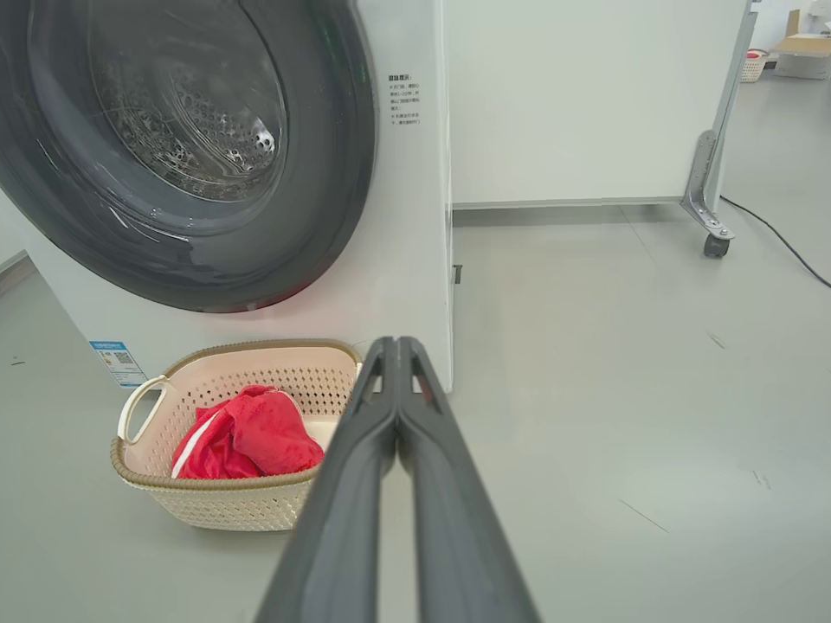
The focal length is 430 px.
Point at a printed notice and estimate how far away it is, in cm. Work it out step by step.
Pixel: (112, 351)
Edges: (105, 341), (137, 387)
Span in the image = sqrt((137 - 105)^2 + (387 - 341)^2) = 56 px
Actual span ≈ 9.3 cm
Distance = focal length * actual span / span in the image = 430 * 9.3 / 56 = 71.4 cm
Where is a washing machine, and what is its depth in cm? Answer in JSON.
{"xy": [204, 135], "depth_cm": 47.6}
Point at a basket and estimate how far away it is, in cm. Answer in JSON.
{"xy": [312, 366], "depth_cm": 59.4}
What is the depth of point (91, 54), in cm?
43.8
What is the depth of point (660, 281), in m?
0.844
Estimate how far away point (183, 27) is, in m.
0.404
